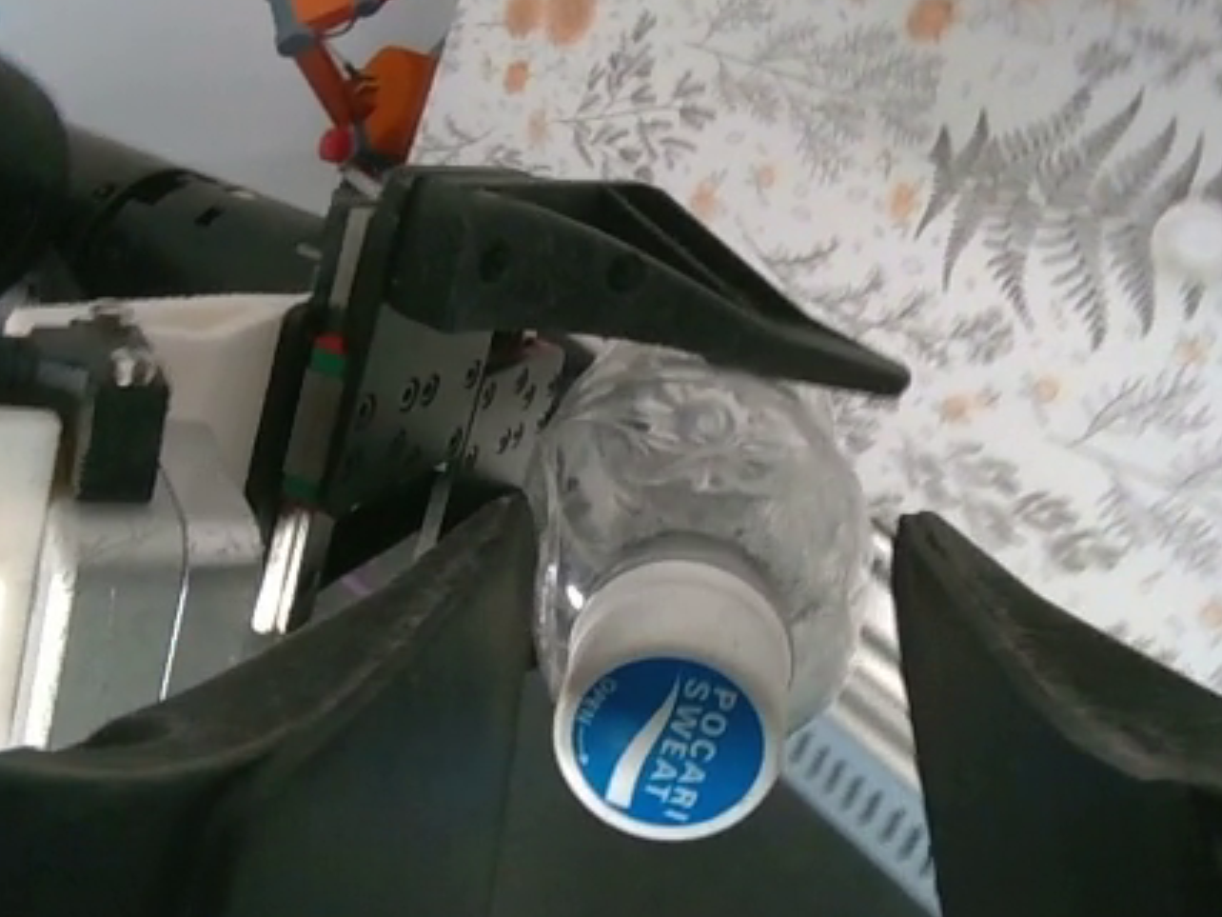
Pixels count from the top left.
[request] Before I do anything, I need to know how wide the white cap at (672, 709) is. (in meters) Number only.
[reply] 0.028
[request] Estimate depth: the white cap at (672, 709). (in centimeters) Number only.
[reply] 13.7
